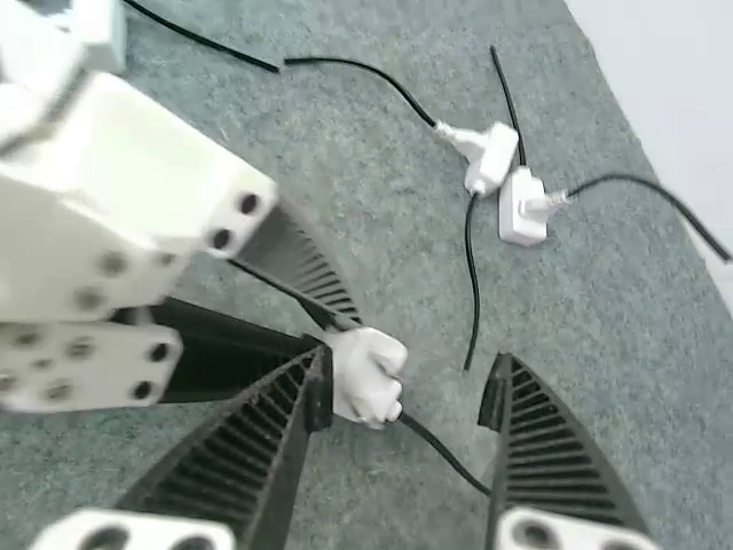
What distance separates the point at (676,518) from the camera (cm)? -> That's 37.0 centimeters.
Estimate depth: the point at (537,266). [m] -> That's 0.393 meters.
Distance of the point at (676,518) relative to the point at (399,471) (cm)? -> The distance is about 22.0 centimeters.
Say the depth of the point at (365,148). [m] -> 0.367 meters, roughly.
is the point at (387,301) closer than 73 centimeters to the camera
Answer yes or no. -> Yes
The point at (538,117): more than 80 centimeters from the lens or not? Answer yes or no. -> No
